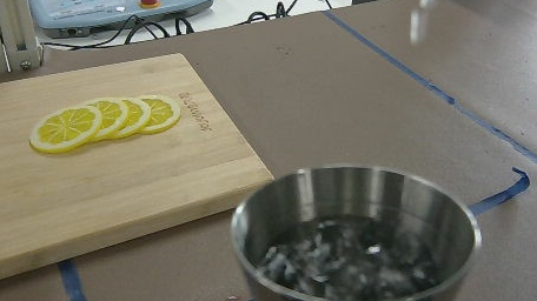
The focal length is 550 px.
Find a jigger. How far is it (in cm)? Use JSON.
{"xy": [355, 260], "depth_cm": 14.2}
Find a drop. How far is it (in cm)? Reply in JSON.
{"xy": [416, 33], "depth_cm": 72.9}
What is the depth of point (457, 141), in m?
0.522
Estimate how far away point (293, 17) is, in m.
0.748
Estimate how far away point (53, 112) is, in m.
0.491
